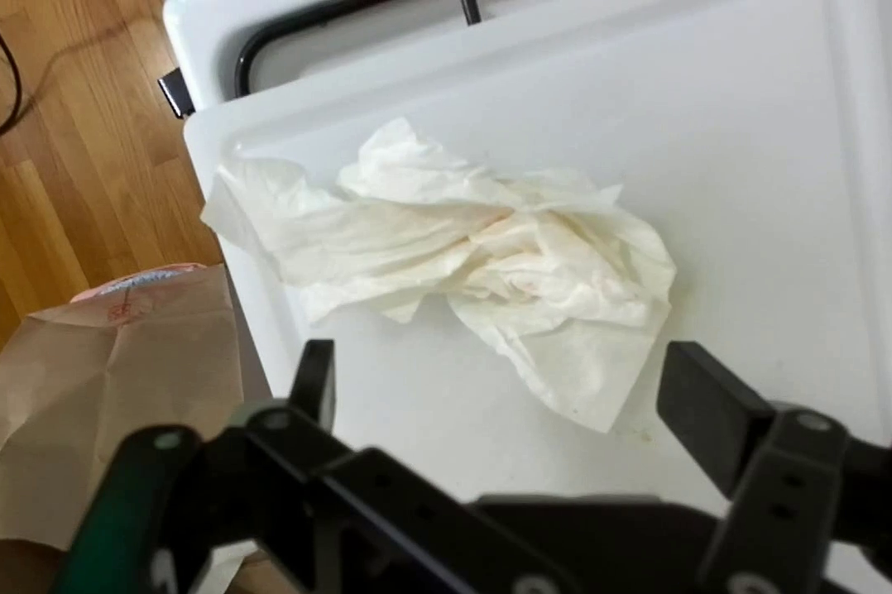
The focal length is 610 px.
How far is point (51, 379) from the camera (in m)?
0.504
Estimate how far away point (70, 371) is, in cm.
51.3
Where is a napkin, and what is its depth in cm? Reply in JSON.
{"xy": [459, 241], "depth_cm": 22.8}
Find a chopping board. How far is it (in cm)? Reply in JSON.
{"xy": [757, 208], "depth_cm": 26.1}
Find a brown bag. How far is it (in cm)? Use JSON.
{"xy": [120, 373], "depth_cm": 51.2}
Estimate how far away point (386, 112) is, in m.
0.256
